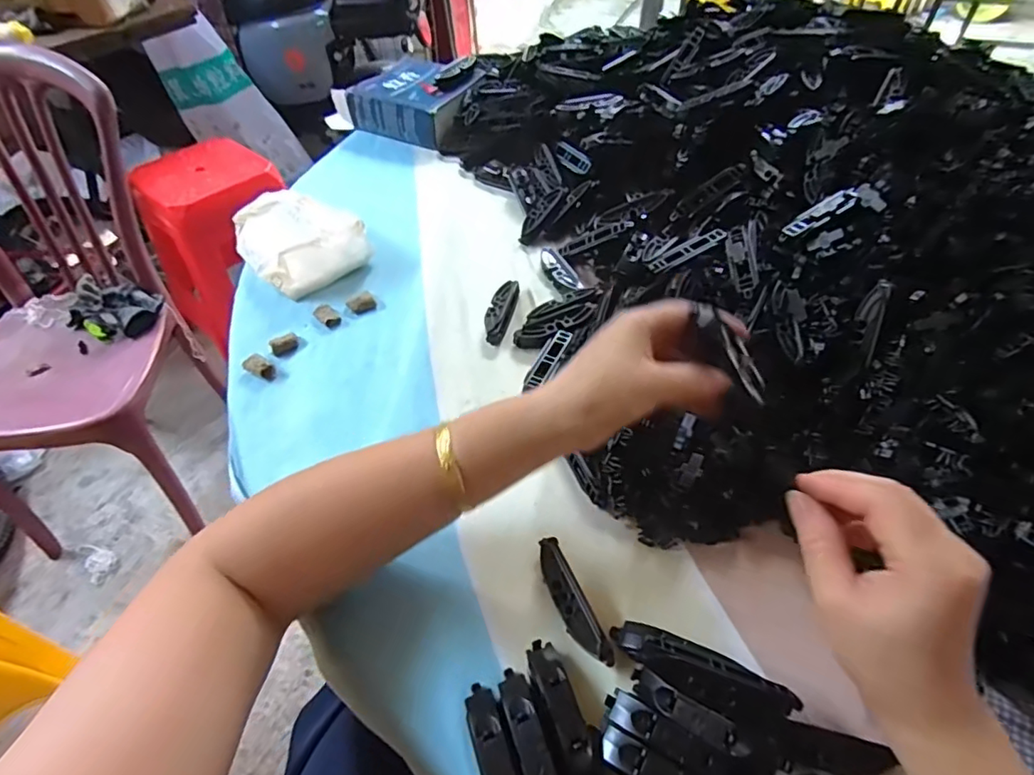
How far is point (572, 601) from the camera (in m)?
0.335
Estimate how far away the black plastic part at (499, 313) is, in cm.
51.2
